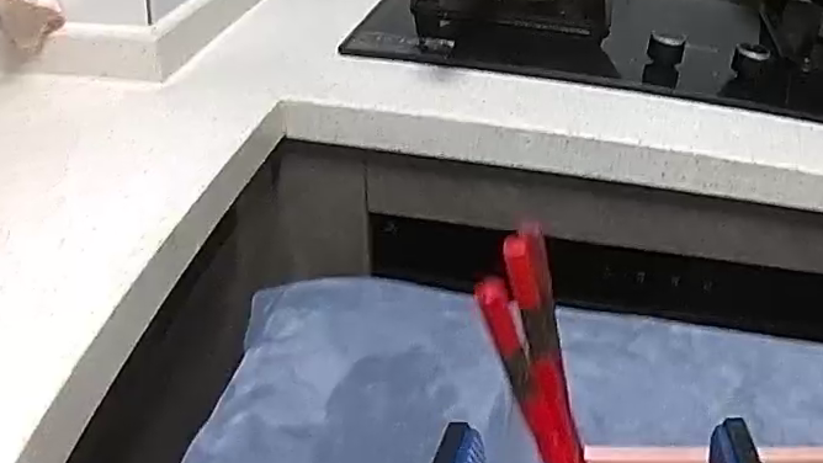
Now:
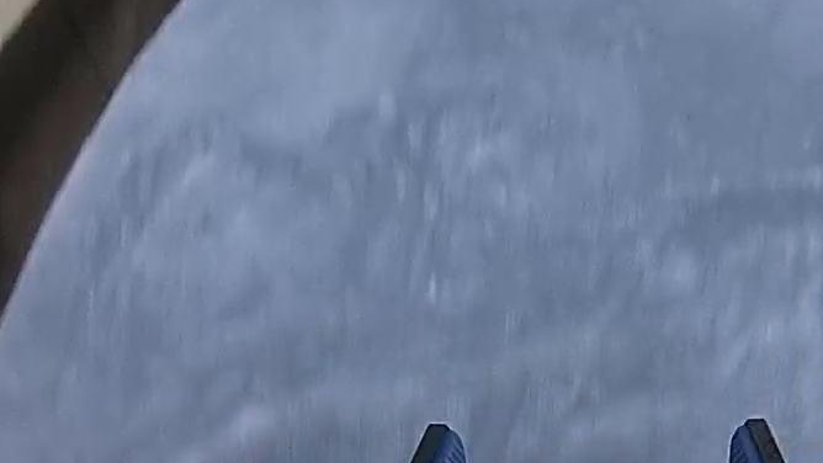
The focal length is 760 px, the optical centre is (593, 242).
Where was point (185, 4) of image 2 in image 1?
out of view
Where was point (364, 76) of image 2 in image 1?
out of view
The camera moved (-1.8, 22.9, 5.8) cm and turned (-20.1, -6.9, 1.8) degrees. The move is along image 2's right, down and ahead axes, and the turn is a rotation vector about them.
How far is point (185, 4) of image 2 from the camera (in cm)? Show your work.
In image 1: out of view, so can't triangulate
Estimated depth ≈ 29.3 cm
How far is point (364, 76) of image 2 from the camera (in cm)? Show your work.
In image 1: out of view, so can't triangulate
Estimated depth ≈ 26.8 cm
